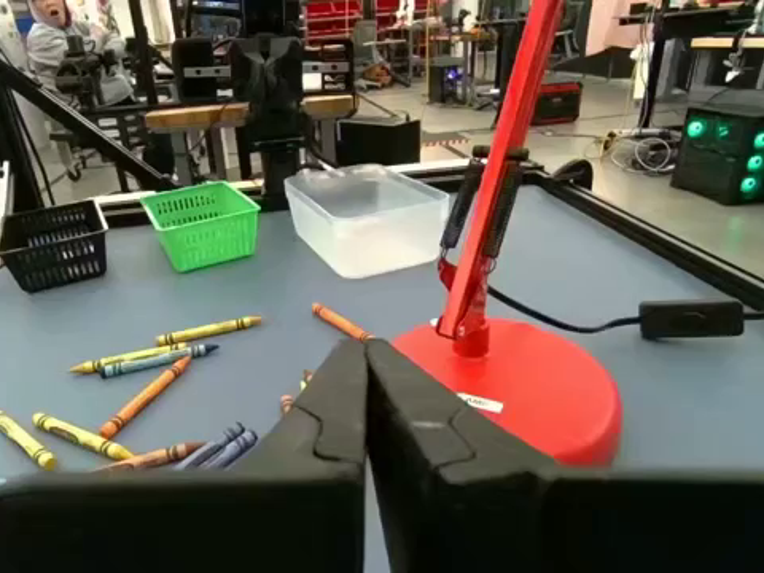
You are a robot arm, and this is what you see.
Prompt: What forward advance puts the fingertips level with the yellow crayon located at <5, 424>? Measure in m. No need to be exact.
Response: Roughly 0.18 m.

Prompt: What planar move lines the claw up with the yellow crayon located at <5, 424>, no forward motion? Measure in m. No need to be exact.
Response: 0.21 m to the left and 0.14 m down.

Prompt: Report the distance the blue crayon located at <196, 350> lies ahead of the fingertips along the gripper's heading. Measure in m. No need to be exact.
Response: Looks like 0.26 m.

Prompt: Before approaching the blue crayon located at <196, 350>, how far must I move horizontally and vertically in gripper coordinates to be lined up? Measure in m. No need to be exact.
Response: Move 0.10 m to the left and 0.13 m down.

